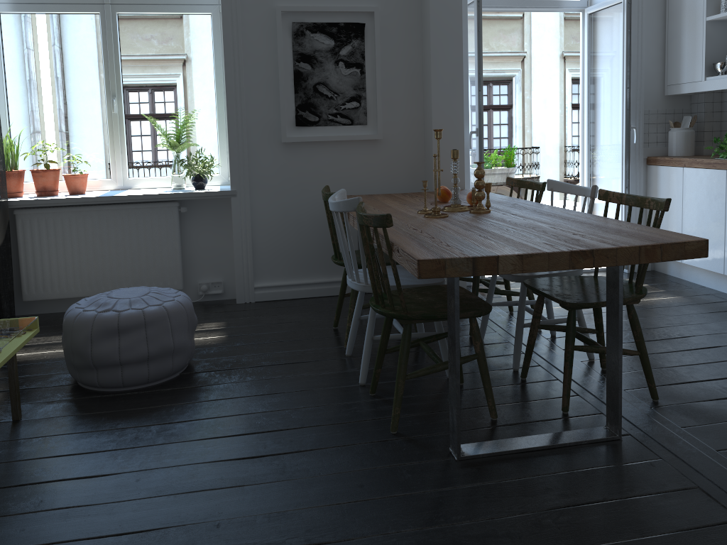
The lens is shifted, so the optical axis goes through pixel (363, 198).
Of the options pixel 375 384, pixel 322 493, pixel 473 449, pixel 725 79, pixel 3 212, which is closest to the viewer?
pixel 322 493

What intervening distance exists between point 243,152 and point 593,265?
2658mm

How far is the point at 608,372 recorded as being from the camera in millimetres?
2254

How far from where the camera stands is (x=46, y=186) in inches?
162

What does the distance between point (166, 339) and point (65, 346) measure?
452 millimetres

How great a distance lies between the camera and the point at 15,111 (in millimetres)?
4321

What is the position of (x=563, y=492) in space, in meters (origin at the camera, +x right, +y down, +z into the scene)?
(0.61, 0.90, 1.90)

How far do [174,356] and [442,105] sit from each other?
2337 mm

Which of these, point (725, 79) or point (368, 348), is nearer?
point (368, 348)

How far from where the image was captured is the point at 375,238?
2.54m

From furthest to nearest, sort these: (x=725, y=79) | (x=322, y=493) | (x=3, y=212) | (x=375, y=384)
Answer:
(x=725, y=79)
(x=3, y=212)
(x=375, y=384)
(x=322, y=493)

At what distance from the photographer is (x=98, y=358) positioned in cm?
272

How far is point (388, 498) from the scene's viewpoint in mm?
1901

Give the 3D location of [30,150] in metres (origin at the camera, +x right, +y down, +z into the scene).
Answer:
(-2.32, -0.33, 4.36)

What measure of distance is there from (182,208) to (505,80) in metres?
10.4

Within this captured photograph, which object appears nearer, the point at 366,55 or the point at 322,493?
the point at 322,493

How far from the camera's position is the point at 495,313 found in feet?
12.4

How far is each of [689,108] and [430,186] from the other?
216 centimetres

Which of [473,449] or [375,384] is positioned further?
[375,384]

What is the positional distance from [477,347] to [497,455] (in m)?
0.40

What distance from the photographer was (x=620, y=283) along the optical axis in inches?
85.1

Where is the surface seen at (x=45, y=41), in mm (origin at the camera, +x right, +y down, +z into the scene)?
(-2199, -1081, 4318)

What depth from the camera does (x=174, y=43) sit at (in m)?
4.48
